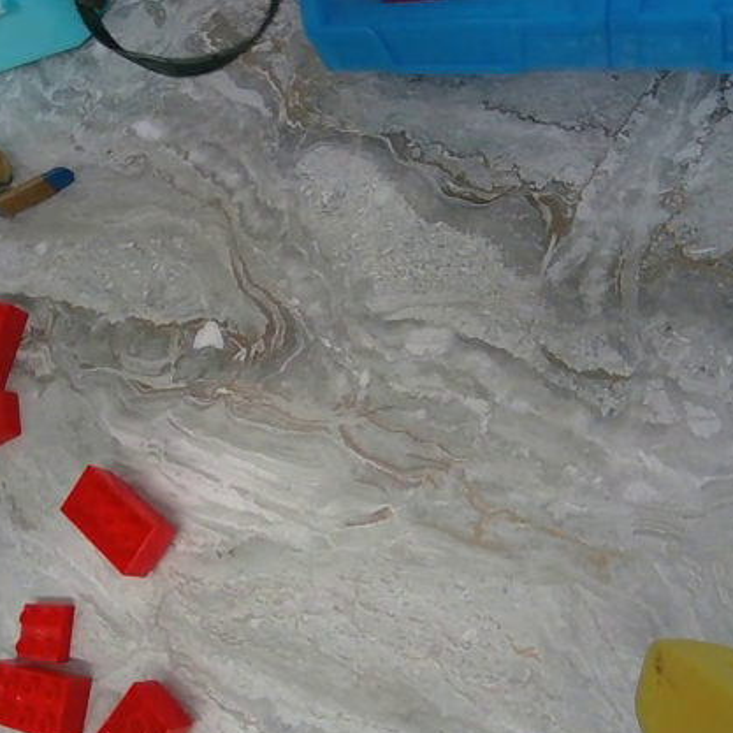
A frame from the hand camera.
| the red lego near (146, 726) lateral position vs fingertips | 3 inches left |
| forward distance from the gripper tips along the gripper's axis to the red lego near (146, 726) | 7 inches |
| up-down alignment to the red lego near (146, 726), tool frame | 8 inches down |
